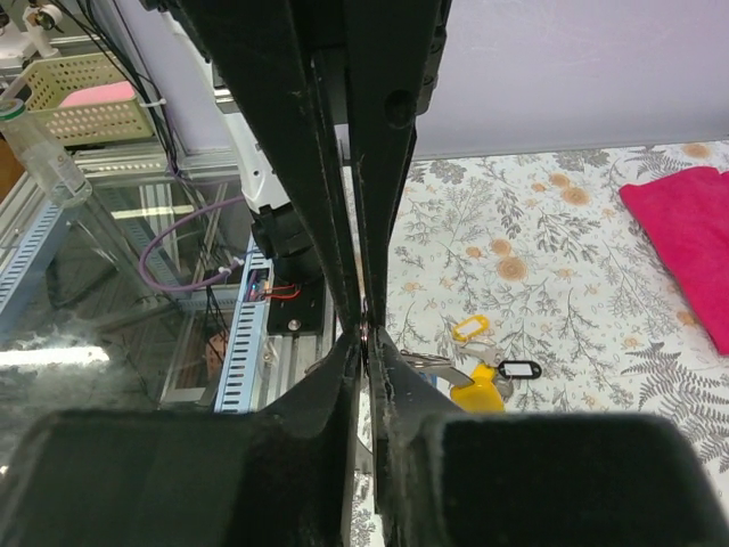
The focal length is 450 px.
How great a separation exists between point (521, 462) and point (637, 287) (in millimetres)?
620

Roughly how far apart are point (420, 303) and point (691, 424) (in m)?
0.31

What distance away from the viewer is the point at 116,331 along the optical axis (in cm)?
58.4

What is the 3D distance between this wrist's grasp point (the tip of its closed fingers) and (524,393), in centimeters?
39.0

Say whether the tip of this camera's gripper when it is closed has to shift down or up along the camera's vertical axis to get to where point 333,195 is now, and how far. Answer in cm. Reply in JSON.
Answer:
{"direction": "up", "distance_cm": 4.1}

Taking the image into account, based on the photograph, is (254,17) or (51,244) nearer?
(254,17)

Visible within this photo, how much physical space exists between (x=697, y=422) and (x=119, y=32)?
87.5cm

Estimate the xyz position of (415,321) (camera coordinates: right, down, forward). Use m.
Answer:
(0.057, 0.053, 0.551)

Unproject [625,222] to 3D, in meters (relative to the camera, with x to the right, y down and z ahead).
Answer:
(0.365, -0.079, 0.627)

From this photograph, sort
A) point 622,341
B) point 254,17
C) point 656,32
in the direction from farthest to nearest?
point 656,32 > point 622,341 > point 254,17

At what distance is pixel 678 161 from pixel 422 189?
412 mm

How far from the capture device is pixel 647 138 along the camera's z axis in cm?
80.2

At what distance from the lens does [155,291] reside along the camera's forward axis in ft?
2.04

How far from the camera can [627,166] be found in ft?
2.30

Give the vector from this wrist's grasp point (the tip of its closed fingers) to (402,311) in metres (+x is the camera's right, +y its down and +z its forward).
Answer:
(0.044, 0.023, 0.413)

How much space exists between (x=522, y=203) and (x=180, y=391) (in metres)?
0.53

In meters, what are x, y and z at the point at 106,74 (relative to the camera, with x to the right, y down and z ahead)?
(-0.580, -0.452, 0.976)

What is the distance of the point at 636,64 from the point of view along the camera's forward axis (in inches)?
27.46

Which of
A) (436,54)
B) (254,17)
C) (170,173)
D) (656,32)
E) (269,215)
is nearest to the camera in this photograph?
(254,17)

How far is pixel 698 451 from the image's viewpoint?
0.43 m

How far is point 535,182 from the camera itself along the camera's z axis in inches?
27.31

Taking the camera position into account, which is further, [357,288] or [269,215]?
[269,215]

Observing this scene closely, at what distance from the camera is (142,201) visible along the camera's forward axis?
29.50 inches

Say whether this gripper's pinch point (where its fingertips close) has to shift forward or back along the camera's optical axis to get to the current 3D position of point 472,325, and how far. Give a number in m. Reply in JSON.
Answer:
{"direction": "forward", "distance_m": 0.389}

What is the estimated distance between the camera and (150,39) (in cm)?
65.3

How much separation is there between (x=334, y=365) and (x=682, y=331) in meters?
0.56

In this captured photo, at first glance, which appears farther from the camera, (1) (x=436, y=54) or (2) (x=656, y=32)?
(2) (x=656, y=32)
